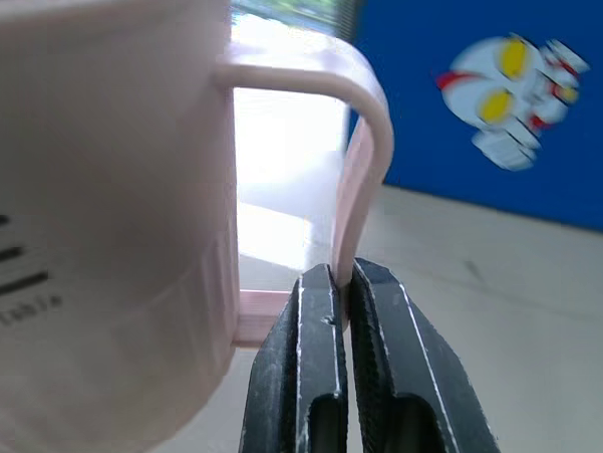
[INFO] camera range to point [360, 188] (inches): 2.9
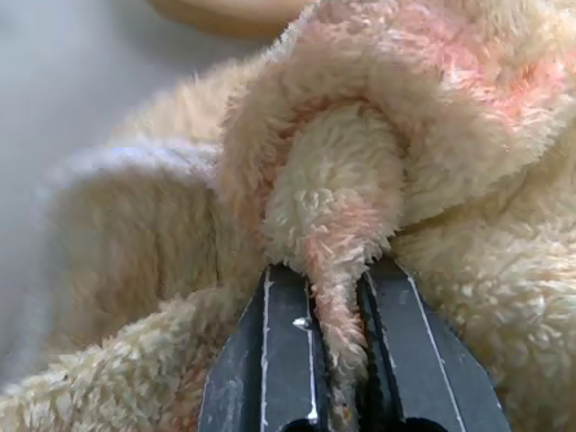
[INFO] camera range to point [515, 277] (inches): 3.1
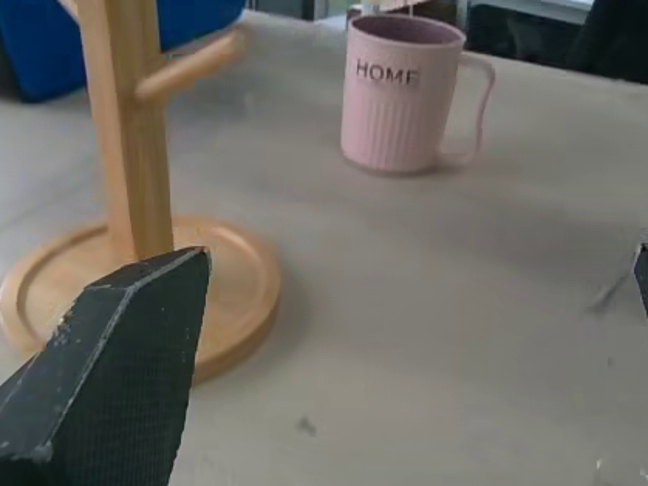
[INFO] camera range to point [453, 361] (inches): 10.5
